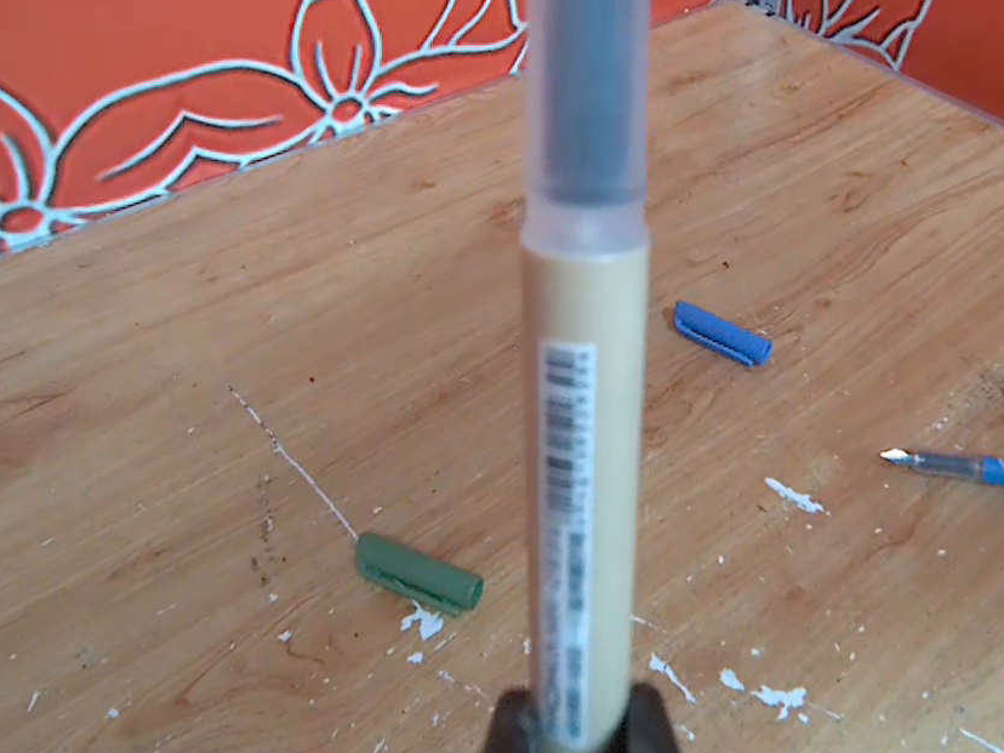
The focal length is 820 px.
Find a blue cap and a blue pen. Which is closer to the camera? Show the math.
Blue cap: pixel (718, 335), depth ≈ 45.2 cm
Blue pen: pixel (985, 471), depth ≈ 38.8 cm
Compare the depths: 38.8 < 45.2
Answer: blue pen
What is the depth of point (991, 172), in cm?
58.9
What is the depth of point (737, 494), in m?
0.39
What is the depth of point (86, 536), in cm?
36.9
